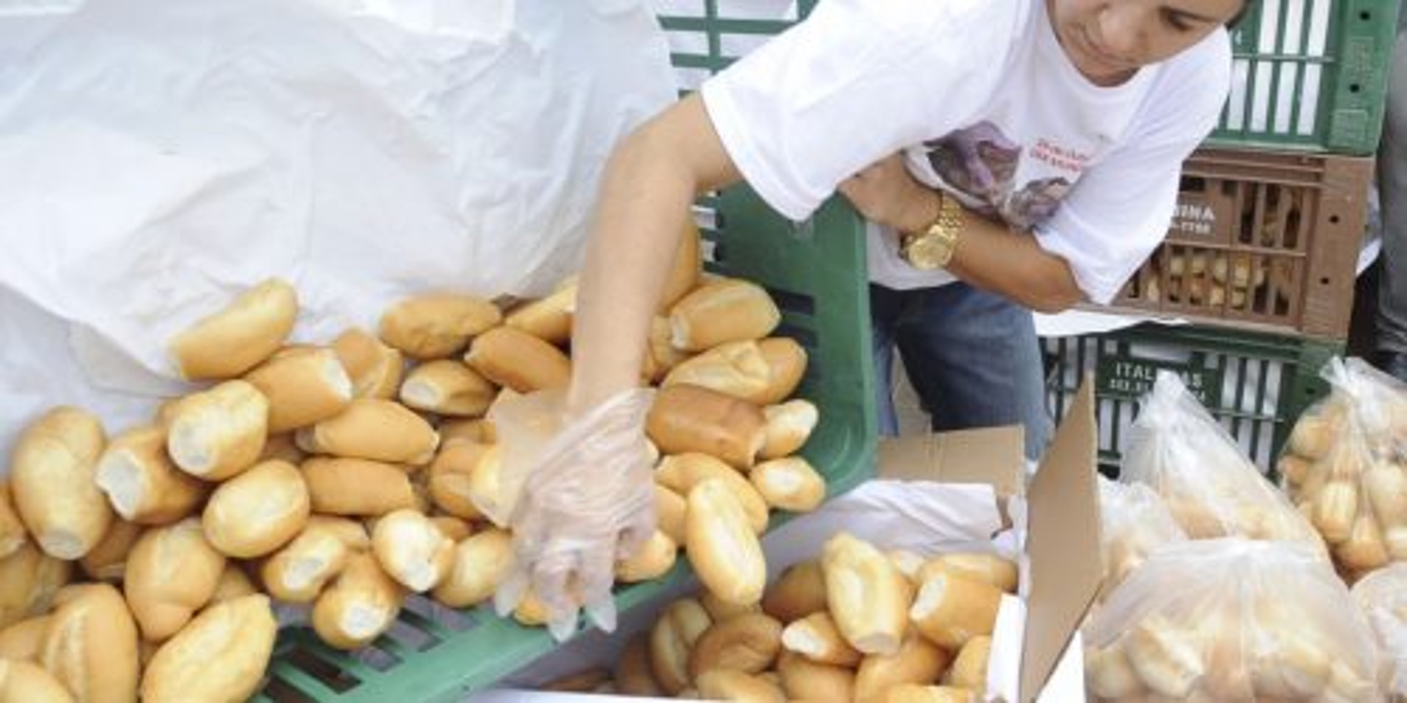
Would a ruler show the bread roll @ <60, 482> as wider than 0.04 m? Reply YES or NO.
YES
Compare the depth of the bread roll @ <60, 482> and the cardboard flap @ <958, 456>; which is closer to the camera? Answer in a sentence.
In this photo, of the bread roll @ <60, 482> and the cardboard flap @ <958, 456>, the one closer to the camera is the bread roll.
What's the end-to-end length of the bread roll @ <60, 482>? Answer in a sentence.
From one end to the other, the bread roll @ <60, 482> is roughly 0.14 m.
